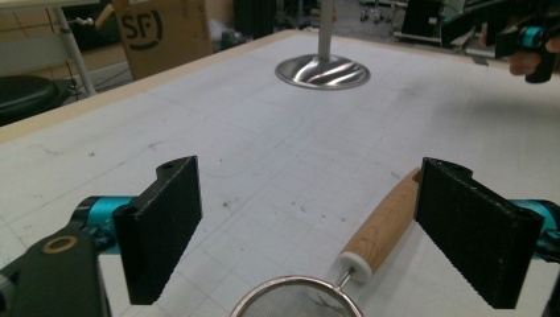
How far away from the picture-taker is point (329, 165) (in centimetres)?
26.3

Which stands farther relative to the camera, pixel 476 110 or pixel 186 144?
pixel 476 110

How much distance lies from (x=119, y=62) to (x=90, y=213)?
2.835 meters

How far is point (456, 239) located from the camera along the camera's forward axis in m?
0.082

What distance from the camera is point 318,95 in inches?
15.12

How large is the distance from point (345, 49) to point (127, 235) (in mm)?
563

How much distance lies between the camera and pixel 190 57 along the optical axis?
6.153 ft

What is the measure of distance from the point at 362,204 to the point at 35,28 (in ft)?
7.115

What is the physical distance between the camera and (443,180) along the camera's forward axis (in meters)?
0.088

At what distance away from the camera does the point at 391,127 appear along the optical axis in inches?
12.53

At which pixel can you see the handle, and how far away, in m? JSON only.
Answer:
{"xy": [383, 223], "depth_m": 0.182}

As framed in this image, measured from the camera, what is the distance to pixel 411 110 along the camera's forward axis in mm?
352

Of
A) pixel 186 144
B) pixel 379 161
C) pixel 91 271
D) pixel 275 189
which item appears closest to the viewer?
pixel 91 271

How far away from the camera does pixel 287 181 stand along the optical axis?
24.5cm

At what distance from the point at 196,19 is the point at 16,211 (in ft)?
6.006

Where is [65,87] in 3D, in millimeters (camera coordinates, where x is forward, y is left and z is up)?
(1897, 1433, 473)

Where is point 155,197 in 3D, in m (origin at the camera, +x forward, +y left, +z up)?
(0.075, 0.033, -0.010)

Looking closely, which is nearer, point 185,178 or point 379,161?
point 185,178
